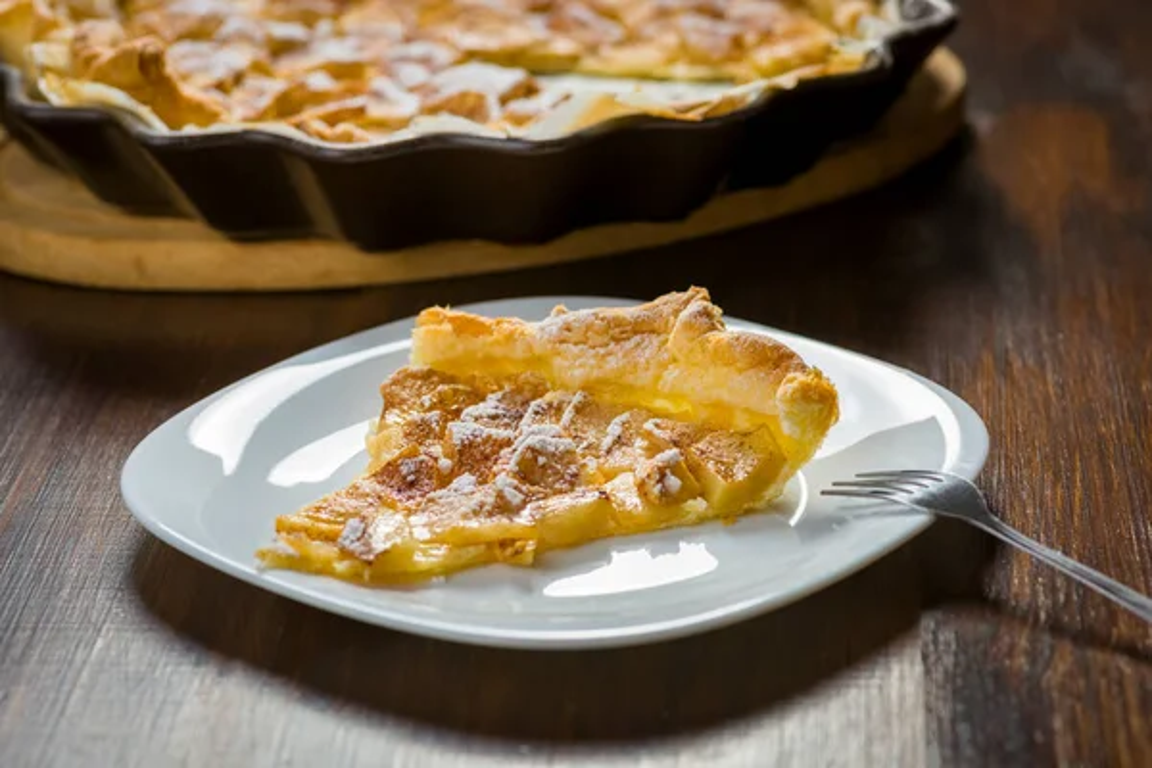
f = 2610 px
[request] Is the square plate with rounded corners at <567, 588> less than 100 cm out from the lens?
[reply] yes
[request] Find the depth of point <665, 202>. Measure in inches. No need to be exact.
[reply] I'd say 34 in.
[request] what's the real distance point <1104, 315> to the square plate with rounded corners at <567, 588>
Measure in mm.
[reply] They're about 270 mm apart.
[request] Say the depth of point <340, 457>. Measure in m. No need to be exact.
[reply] 0.73 m or so.
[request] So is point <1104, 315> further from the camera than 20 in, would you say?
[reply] yes
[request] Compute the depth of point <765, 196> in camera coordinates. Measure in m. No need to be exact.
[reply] That's 0.92 m.
